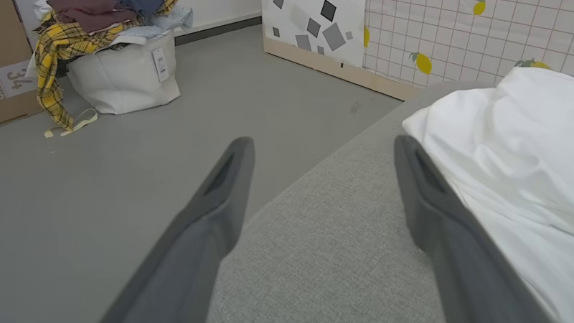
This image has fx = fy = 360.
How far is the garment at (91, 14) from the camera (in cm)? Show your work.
True size ~ 22.4 cm
Edges: (53, 9), (130, 19)
Size in the image = sqrt((130 - 53)**2 + (19 - 9)**2) = 78 px
Depth = focal length * true size / size in the image = 360 * 22.4 / 78 = 103.4 cm
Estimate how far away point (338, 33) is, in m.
1.369
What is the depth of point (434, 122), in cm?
34.2
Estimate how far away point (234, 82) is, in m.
1.485
